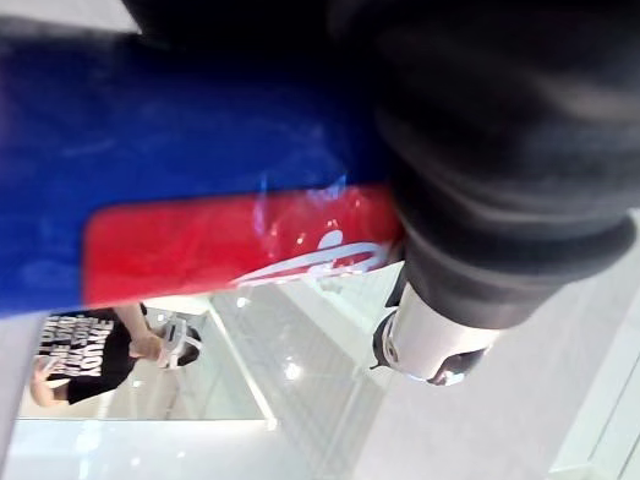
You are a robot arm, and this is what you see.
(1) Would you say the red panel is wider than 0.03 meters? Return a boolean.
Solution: false
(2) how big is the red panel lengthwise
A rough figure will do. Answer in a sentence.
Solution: Judging from the image, the red panel is about 0.05 meters long.
